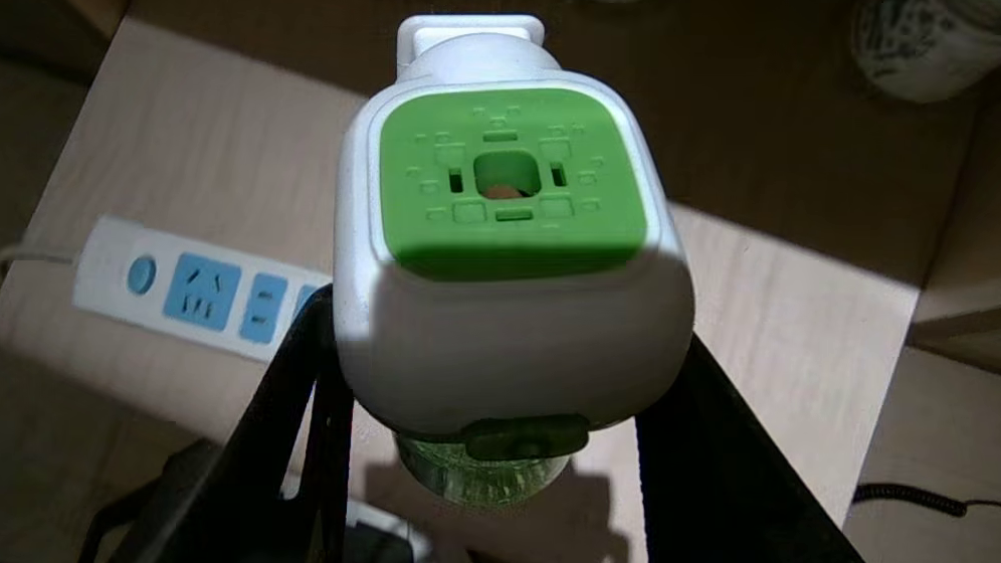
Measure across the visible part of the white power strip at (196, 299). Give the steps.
Actual size ~ 5.3 cm
Edges: (186, 338), (211, 245)
Apparent size = sqrt((211 - 186)**2 + (338 - 245)**2) = 96 px
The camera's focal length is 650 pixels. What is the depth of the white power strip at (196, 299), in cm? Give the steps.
Distance = focal length * actual size / apparent size = 650 * 5.3 / 96 = 35.9 cm
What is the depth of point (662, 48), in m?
0.36
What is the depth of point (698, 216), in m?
0.35
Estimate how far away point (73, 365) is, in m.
0.35
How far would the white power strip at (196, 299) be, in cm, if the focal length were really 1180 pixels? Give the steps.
Distance = focal length * actual size / apparent size = 1180 * 5.3 / 96 = 65.1 cm
